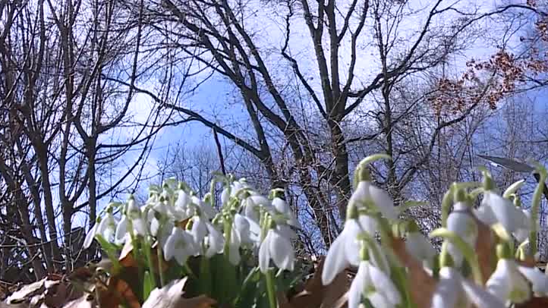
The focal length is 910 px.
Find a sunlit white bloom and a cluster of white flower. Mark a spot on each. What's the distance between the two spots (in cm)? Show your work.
Sunlit white bloom: pixel (459, 303), depth ≈ 31.6 cm
Cluster of white flower: pixel (204, 224), depth ≈ 56.7 cm
Difference in the image plane ≈ 11.1 cm
Depth difference = 56.7 − 31.6 = 25.1 cm
Distance = √(difference in the image plane² + depth difference²) = √(11.1² + 25.1²) = 27.4 cm
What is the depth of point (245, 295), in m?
0.584
